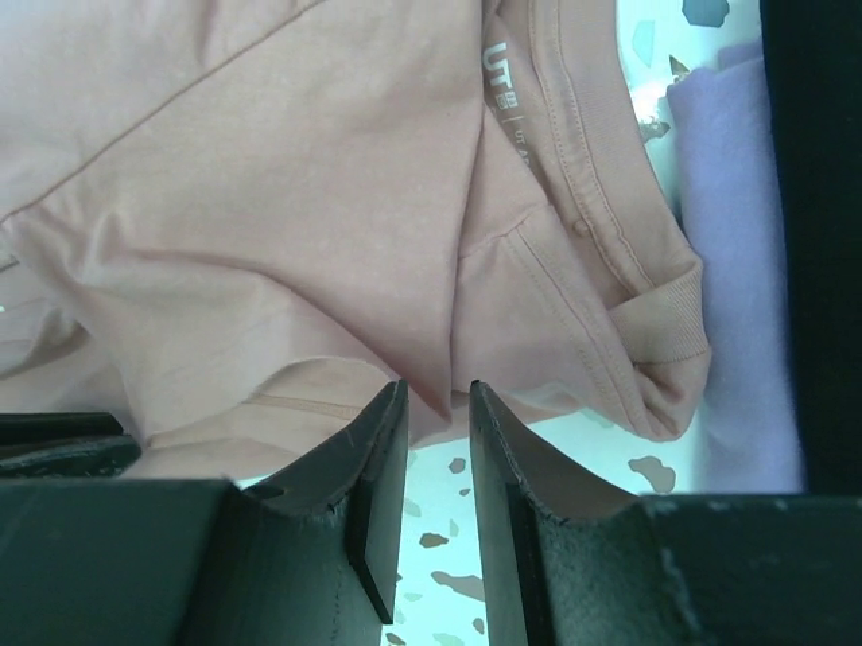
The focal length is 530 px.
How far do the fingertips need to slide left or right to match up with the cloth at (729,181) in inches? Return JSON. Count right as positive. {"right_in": 3.4}
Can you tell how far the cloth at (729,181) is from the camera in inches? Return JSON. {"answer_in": 6.2}
